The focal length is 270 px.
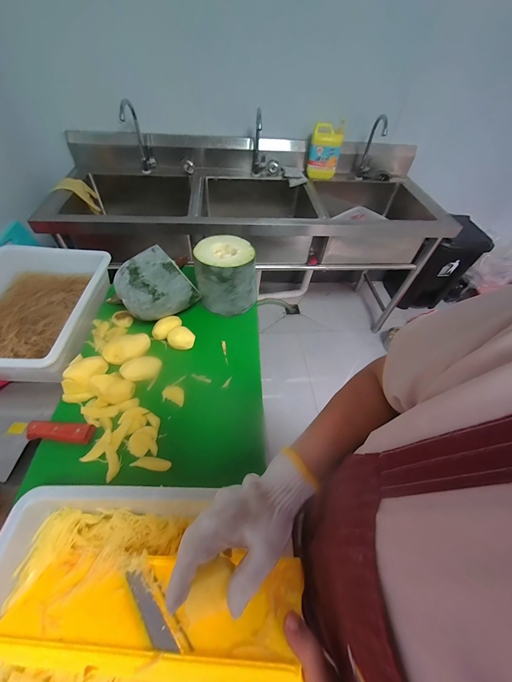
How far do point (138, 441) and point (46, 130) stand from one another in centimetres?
210.0

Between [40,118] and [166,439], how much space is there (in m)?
2.157

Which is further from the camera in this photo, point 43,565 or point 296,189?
point 296,189

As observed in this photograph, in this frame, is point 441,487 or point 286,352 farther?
point 286,352

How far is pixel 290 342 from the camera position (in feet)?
6.190

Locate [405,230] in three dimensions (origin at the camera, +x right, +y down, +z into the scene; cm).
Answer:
(70.2, -52.3, 125.6)

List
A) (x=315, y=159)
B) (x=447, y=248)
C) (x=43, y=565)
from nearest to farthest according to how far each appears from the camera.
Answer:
(x=43, y=565), (x=315, y=159), (x=447, y=248)

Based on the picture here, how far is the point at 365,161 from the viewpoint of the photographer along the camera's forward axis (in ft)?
5.076

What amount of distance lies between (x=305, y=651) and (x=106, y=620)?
21.2 cm

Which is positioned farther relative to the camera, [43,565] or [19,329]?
[19,329]

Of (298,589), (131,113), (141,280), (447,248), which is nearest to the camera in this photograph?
(298,589)

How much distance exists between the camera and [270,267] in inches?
53.33

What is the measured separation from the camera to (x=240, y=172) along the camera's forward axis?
1504 mm

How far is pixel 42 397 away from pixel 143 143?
1334 mm

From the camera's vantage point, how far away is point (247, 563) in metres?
0.255

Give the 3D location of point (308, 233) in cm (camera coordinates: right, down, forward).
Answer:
(22.8, -47.1, 116.8)

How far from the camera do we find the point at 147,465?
46.7cm

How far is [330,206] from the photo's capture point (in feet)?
6.262

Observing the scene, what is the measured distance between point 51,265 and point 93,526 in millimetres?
638

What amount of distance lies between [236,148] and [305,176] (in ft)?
1.288

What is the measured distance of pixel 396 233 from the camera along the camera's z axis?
4.160ft

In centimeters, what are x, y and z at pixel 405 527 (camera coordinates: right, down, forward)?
(9.9, 12.4, 17.7)

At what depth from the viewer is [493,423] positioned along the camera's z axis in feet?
0.513
